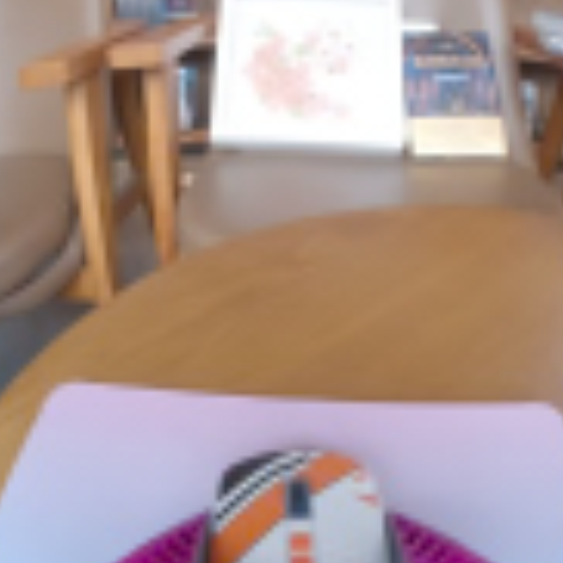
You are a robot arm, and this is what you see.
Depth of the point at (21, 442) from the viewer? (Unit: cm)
23.6 cm
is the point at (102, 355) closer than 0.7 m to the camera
yes
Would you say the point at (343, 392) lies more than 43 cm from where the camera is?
no
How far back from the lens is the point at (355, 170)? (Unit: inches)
28.5 in
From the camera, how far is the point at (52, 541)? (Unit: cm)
19.2 cm
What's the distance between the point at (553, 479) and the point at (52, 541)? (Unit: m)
0.221 m
